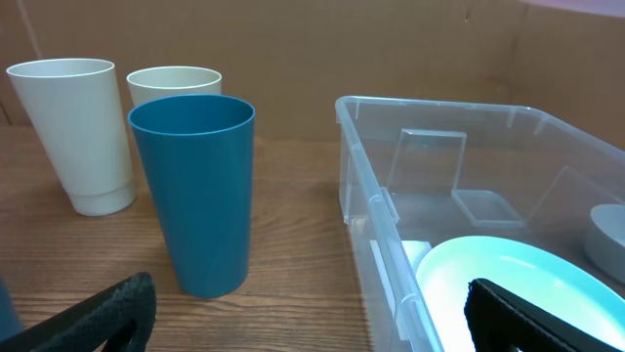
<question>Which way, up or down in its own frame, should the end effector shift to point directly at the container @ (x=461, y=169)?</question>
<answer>down</answer>
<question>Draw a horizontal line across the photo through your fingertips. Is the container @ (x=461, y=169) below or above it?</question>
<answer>above</answer>
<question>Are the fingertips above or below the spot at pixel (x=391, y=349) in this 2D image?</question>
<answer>above</answer>
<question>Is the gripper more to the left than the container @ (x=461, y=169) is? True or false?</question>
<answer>true</answer>
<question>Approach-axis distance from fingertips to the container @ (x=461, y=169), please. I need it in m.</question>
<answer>0.347 m</answer>
